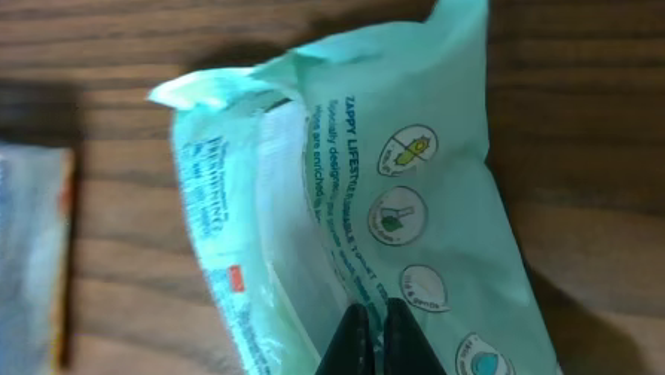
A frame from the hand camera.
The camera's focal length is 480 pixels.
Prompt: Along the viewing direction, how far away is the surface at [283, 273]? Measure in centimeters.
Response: 10.3

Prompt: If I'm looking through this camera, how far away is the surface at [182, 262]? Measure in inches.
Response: 5.5

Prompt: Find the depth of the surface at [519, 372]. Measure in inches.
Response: 4.1

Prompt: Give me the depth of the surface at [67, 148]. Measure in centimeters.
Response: 14.2

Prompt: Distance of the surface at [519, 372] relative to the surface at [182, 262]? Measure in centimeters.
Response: 9.2

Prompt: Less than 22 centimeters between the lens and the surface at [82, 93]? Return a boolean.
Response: True

